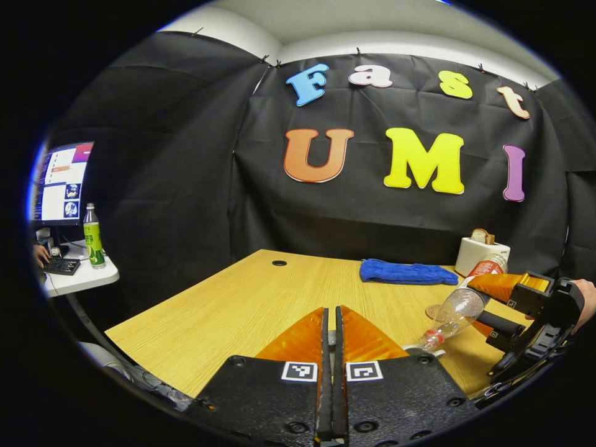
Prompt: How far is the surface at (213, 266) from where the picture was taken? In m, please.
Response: 0.897 meters

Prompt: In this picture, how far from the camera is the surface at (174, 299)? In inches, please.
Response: 13.9 inches

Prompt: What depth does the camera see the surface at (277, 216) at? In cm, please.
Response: 87.8 centimeters

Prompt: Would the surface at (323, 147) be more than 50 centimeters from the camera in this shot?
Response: yep

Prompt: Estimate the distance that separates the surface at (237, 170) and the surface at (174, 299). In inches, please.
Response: 29.7 inches

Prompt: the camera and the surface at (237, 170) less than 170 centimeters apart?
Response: yep

